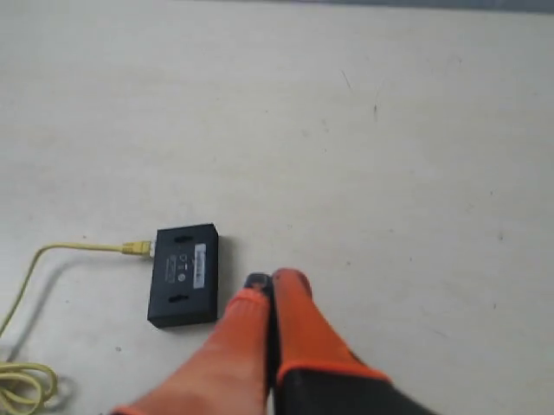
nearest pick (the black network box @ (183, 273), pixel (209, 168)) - the black network box @ (183, 273)
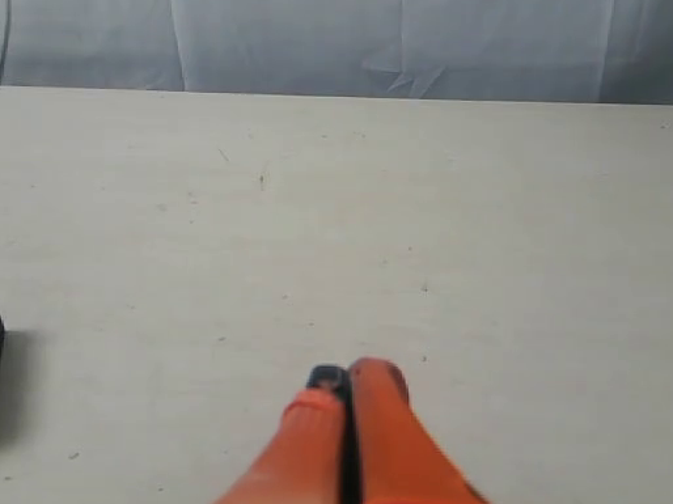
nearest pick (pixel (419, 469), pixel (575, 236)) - pixel (419, 469)
